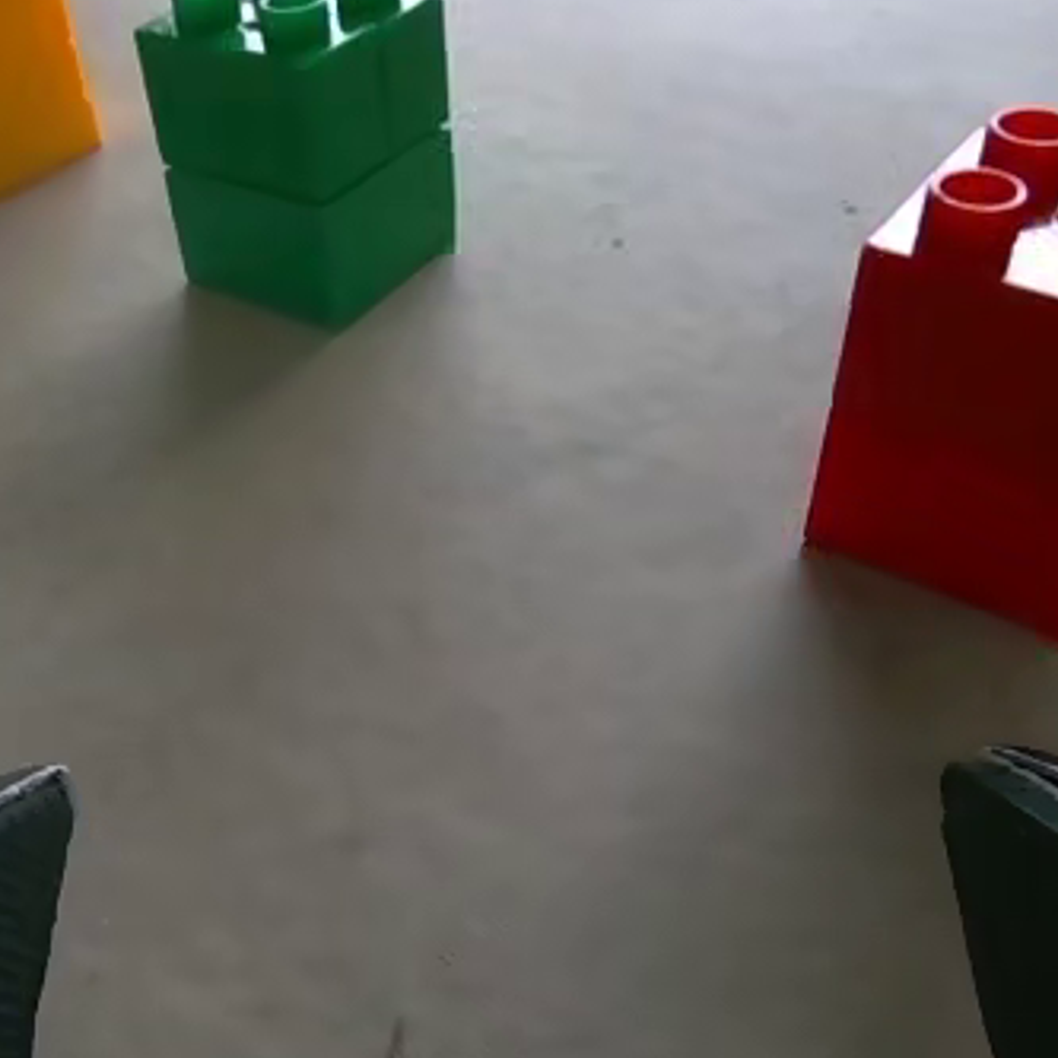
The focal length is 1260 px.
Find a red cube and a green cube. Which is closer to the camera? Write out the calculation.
Red cube: at (1043, 297), depth: about 12.5 cm
Green cube: at (316, 262), depth: about 19.4 cm
Compare the depths: 12.5 < 19.4
Closer to the camera: red cube
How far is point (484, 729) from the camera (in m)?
0.139
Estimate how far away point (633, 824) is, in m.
0.129
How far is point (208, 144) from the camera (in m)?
0.190
